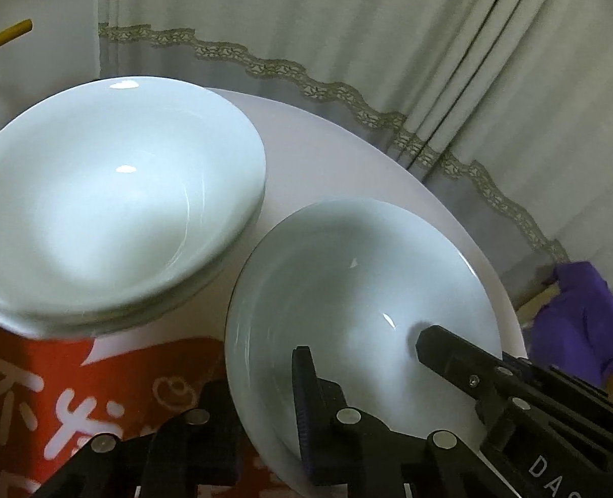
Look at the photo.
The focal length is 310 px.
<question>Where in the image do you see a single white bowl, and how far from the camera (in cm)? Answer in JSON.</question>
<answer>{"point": [349, 287], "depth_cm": 17.0}</answer>
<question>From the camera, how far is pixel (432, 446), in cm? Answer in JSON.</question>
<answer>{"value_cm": 7.0}</answer>
